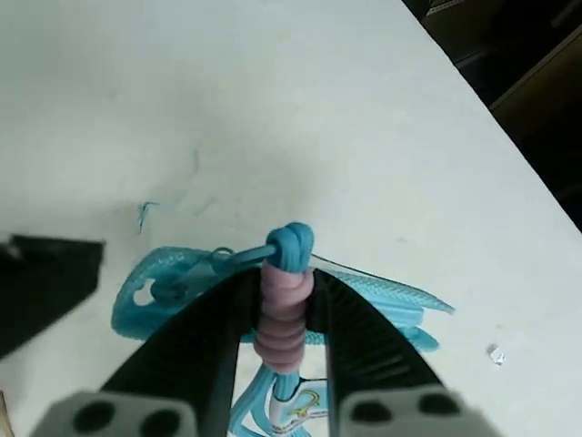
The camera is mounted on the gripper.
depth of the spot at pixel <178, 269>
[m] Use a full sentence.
The camera is separated from the spot at pixel <178, 269> by 0.150 meters.

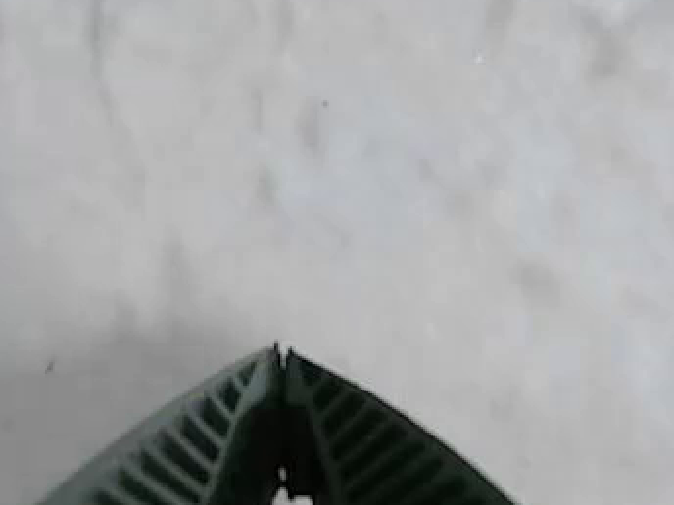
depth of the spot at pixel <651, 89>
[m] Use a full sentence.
The camera is separated from the spot at pixel <651, 89> by 0.151 meters.

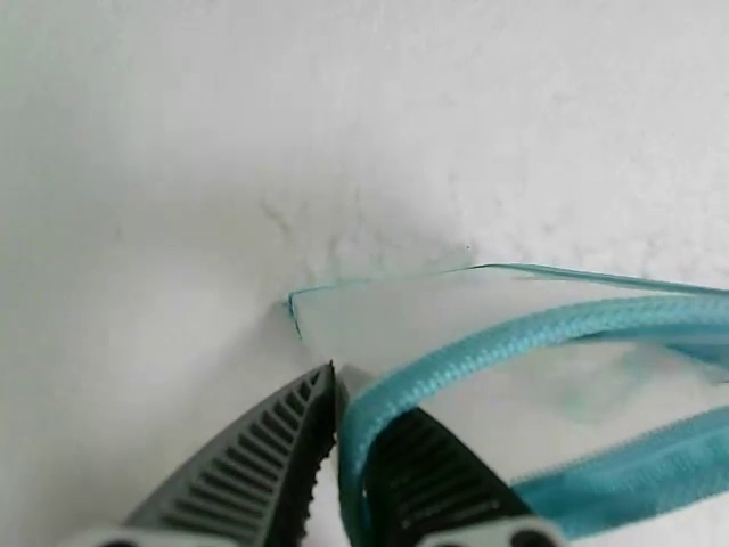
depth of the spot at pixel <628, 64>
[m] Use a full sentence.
The camera is separated from the spot at pixel <628, 64> by 0.330 meters.

